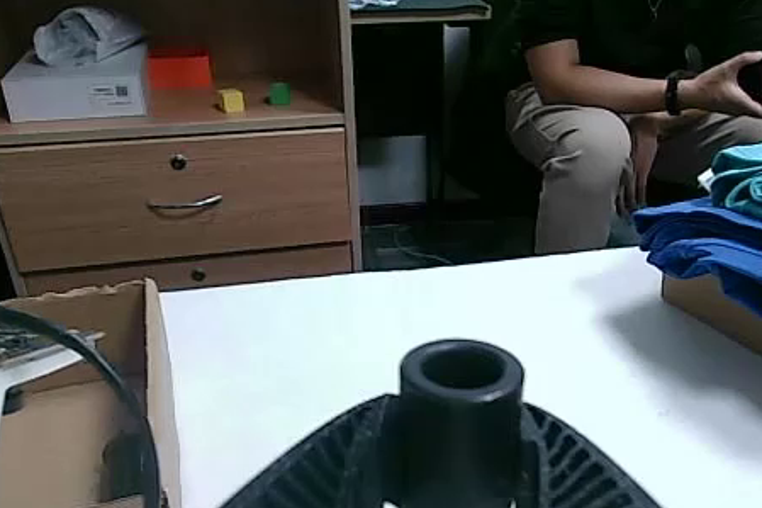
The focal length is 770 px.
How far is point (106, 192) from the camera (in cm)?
101.7
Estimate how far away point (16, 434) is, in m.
0.33
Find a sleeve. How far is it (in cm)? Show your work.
Pixel: (459, 486)
Edge pixels: (395, 462), (519, 466)
Size in the image = √((519 - 395)² + (466 - 462)²) = 124 px
Real size ≈ 2.0 cm
Depth = focal length · real size / size in the image = 770 · 2.0 / 124 = 12.4 cm
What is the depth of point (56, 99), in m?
1.01
